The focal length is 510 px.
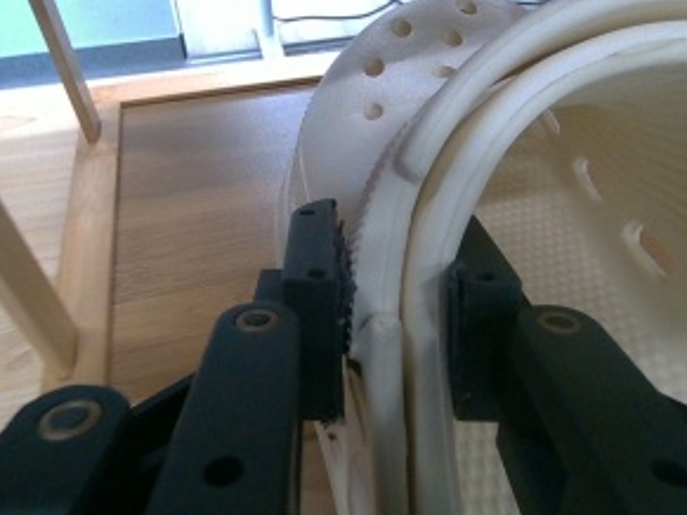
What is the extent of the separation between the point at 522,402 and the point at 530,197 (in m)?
0.14

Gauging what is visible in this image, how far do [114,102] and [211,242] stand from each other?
12.7cm

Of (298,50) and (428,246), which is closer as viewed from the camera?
(428,246)

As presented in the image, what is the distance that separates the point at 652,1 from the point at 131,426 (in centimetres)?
10.7

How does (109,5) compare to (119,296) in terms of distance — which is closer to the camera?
(119,296)

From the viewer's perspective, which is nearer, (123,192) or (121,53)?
(123,192)

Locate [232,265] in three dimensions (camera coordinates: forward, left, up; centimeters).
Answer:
(20.8, 4.5, -0.3)

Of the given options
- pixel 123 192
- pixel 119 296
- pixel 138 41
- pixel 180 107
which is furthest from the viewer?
pixel 138 41

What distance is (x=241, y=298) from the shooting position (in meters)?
0.20

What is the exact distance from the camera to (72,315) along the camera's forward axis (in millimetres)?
186

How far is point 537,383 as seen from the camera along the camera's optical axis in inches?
2.64

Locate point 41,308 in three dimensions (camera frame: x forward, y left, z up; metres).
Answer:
(0.155, 0.092, -0.015)

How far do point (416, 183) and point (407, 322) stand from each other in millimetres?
25

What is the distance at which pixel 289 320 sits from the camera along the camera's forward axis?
7.7cm

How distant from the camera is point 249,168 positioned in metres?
0.25

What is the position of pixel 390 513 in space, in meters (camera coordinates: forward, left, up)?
(0.084, -0.008, -0.042)

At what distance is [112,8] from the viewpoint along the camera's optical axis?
1.40m

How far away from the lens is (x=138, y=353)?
18.0cm

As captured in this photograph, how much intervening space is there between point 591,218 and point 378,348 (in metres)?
0.14

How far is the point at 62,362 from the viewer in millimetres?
167

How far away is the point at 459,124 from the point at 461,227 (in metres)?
0.02

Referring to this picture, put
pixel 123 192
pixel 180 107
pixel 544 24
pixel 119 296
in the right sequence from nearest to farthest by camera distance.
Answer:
pixel 544 24 < pixel 119 296 < pixel 123 192 < pixel 180 107

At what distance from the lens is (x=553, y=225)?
18.9 cm
